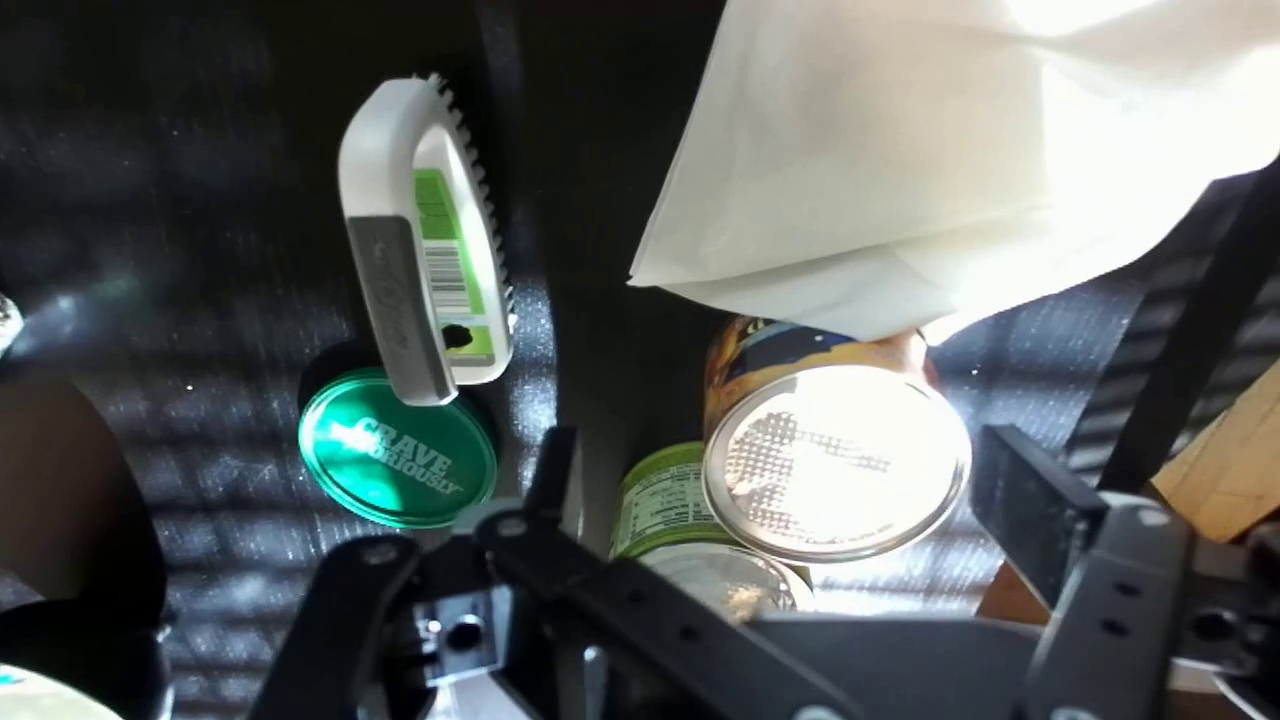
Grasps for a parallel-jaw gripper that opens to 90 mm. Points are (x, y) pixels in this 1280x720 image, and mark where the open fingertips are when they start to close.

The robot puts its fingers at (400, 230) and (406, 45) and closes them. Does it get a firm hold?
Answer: No

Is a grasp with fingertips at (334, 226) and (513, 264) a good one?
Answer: Yes

